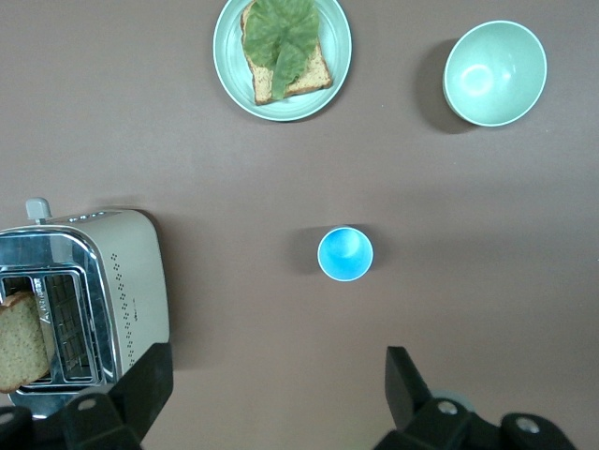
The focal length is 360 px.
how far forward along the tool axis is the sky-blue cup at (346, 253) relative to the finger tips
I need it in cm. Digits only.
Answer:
42.3
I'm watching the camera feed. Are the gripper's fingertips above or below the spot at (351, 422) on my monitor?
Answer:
above
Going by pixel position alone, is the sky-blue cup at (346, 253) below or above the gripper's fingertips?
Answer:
above
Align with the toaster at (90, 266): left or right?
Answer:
left
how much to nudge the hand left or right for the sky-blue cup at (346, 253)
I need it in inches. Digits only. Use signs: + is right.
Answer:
+3.2
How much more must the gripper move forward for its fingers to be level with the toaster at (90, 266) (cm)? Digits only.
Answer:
25.8
